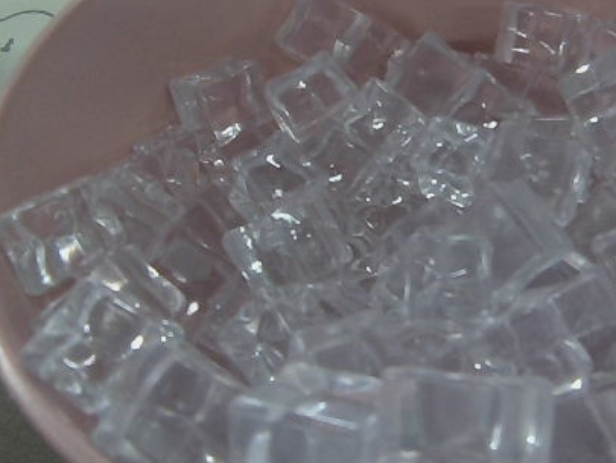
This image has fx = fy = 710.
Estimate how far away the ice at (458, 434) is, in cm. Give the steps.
True size ≈ 2.8 cm
Opposite edges: (379, 431), (549, 439)
Size in the image = √((549 - 379)² + (439 - 431)²) = 170 px
Depth = focal length · true size / size in the image = 710 · 2.8 / 170 = 11.7 cm
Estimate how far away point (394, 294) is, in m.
0.18
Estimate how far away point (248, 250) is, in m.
0.19
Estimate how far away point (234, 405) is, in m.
0.13
